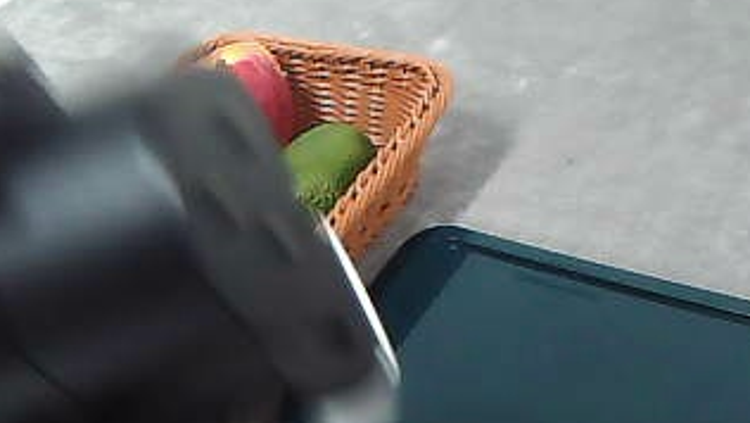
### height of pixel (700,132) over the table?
0.000m

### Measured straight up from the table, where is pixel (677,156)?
0.000m

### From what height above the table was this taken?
0.404m

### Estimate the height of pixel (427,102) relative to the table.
0.063m

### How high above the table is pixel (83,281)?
0.281m

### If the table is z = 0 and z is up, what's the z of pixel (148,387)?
0.252m

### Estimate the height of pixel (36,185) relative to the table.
0.297m

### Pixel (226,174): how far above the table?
0.286m

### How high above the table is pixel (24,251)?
0.288m

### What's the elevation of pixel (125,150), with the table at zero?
0.299m

